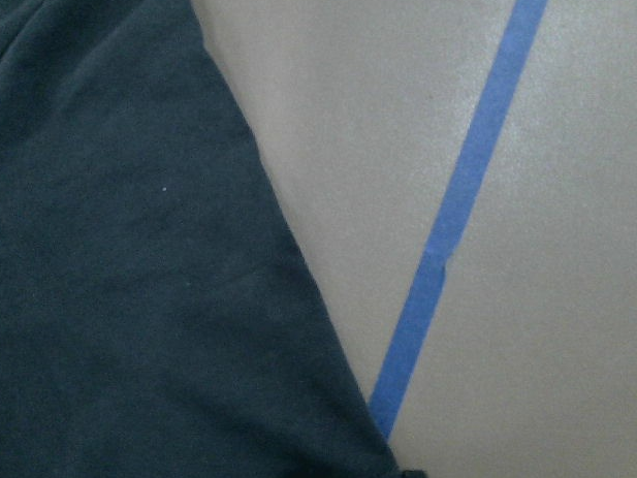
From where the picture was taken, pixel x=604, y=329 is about 15 centimeters away.
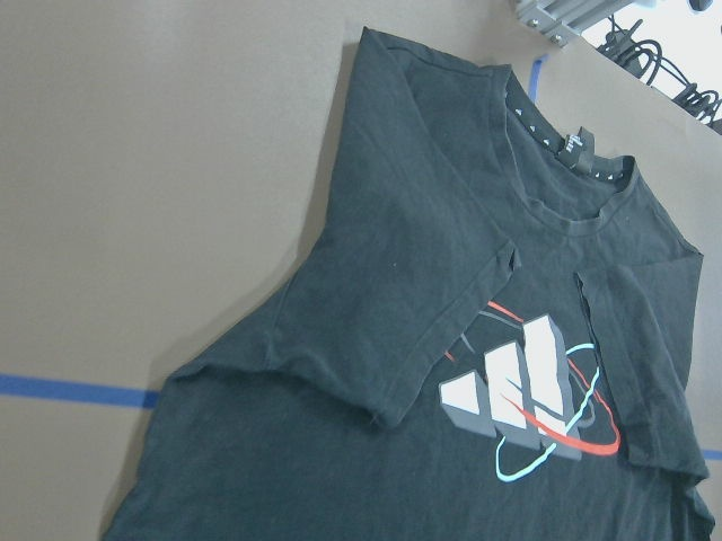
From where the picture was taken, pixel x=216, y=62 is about 33 centimeters away.
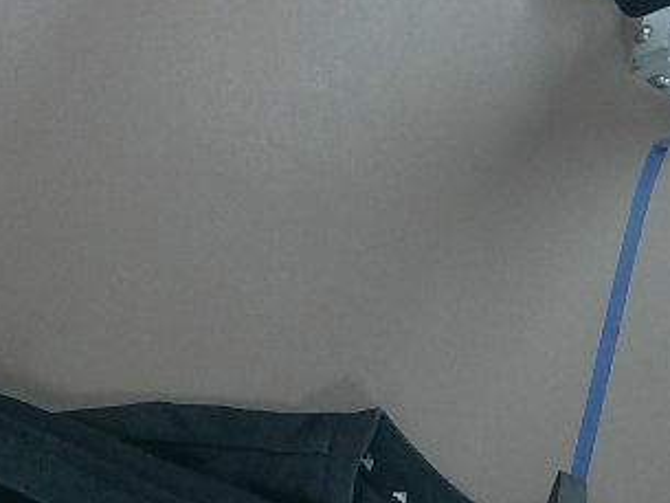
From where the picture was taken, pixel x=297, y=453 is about 40 centimeters away.
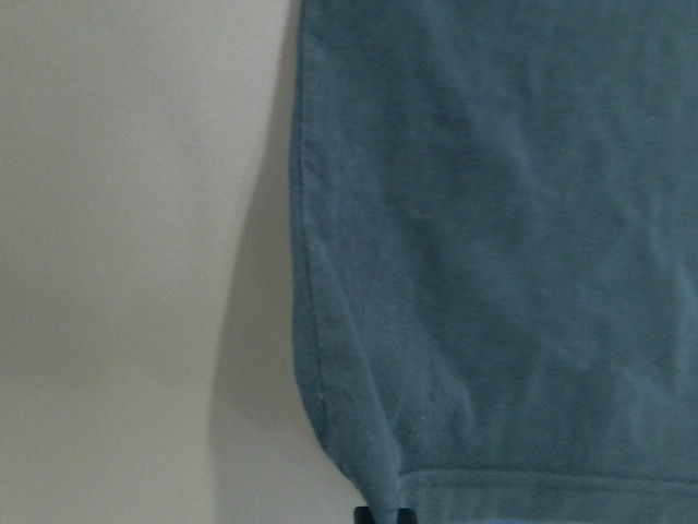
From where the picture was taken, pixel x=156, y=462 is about 16 centimeters away.
